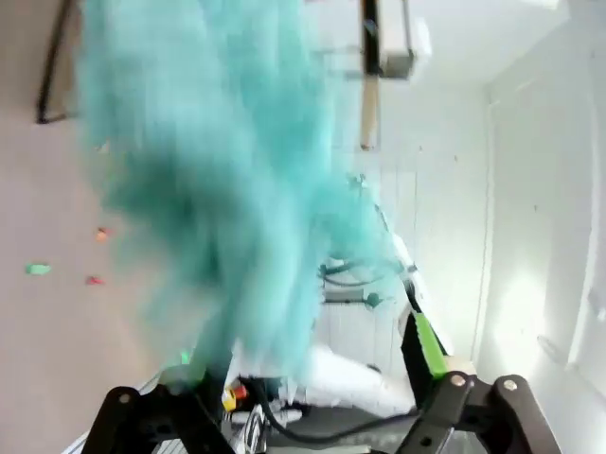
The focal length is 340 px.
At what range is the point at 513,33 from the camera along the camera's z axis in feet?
5.81

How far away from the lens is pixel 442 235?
335.5 centimetres

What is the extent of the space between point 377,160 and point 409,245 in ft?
3.07

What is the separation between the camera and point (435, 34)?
205.4 centimetres

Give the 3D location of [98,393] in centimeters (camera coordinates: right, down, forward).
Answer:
(-27.1, 21.3, 35.7)

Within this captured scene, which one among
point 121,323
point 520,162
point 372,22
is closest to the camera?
point 372,22

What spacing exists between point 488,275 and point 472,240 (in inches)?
17.49

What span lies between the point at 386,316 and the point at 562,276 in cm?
207.9

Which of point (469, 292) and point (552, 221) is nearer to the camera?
point (552, 221)

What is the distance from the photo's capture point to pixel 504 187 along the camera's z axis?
285.8cm

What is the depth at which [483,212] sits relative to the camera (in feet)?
10.63

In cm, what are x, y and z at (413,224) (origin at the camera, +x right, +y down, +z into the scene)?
(112.3, -7.7, 338.0)

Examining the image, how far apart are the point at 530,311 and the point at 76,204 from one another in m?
2.99

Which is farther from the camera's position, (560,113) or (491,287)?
(491,287)

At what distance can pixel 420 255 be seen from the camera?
3.43 m

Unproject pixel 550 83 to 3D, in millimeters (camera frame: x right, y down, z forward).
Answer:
(1729, -1040, 1781)

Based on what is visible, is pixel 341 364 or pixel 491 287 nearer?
pixel 341 364

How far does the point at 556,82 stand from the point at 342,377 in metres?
2.32

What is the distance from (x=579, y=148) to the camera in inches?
62.86

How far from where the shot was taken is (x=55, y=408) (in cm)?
27.8

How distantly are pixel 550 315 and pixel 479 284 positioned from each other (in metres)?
1.41

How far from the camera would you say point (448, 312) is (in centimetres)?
350.8

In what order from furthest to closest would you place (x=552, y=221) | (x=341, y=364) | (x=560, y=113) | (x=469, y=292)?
1. (x=469, y=292)
2. (x=552, y=221)
3. (x=560, y=113)
4. (x=341, y=364)
